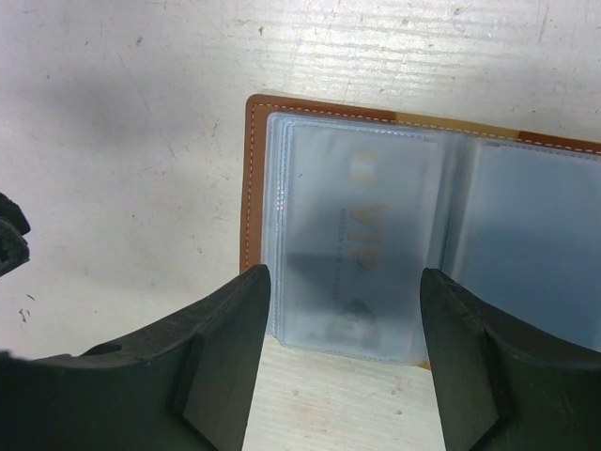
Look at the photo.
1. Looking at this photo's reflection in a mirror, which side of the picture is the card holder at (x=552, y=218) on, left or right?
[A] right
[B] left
[B]
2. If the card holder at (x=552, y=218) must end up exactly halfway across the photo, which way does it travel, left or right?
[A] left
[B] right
[A]
